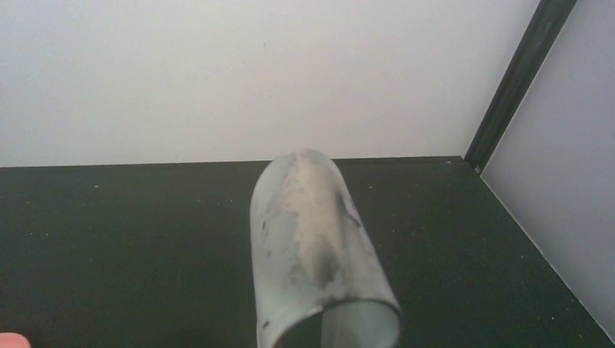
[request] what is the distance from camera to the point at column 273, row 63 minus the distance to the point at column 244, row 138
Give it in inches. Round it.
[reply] -3 inches
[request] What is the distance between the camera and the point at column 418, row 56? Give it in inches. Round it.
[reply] 18 inches
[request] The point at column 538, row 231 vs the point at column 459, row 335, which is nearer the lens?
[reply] the point at column 459, row 335
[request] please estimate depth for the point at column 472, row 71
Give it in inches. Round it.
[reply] 19 inches
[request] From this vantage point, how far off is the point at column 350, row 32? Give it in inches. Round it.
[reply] 17 inches
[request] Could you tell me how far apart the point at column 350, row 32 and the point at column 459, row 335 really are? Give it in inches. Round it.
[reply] 15 inches
